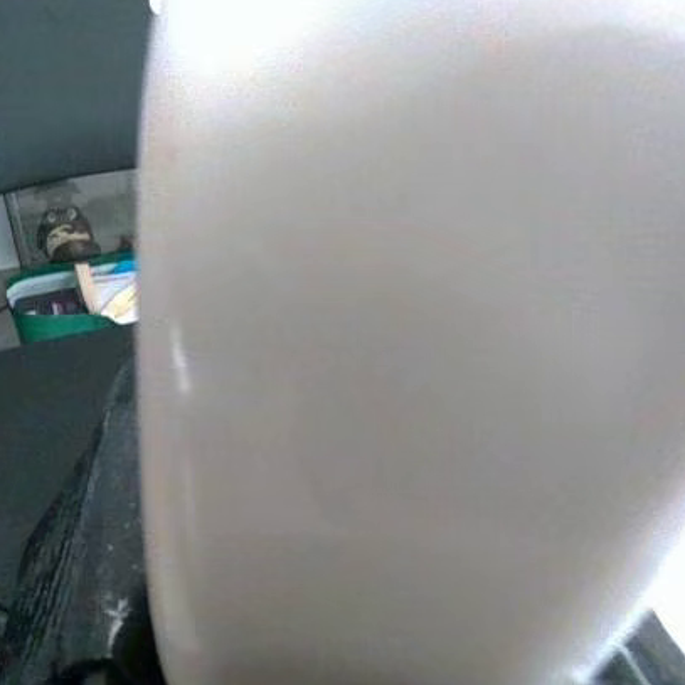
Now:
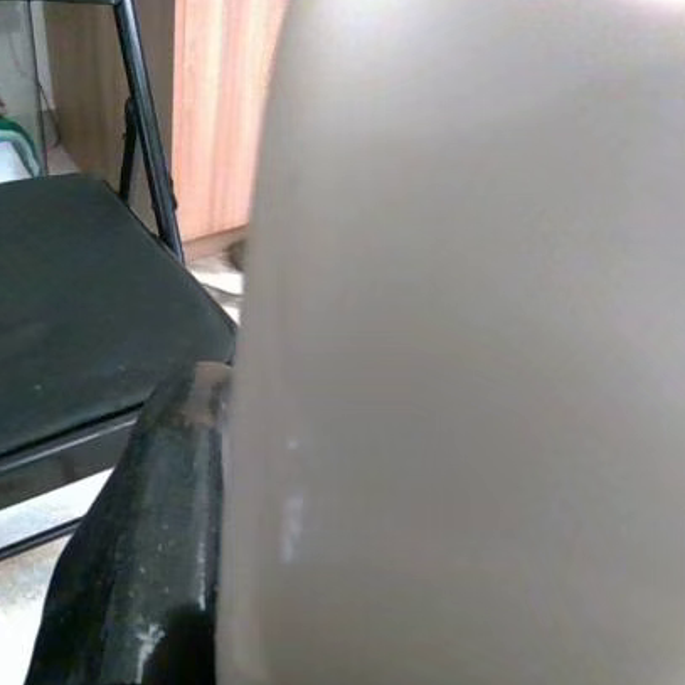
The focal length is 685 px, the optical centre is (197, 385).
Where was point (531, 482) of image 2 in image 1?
out of view
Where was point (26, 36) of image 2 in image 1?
hidden
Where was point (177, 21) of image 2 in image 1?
hidden
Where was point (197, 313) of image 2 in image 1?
hidden
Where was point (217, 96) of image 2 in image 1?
hidden
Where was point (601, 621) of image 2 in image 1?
out of view
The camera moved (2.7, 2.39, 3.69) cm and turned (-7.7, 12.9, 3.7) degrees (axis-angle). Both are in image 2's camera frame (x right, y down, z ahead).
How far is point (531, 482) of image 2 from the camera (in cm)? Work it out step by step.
In image 1: out of view, so can't triangulate
Depth by eye ≈ 5.6 cm
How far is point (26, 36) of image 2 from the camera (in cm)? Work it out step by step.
In image 1: hidden, so can't triangulate
Depth by eye ≈ 126.0 cm
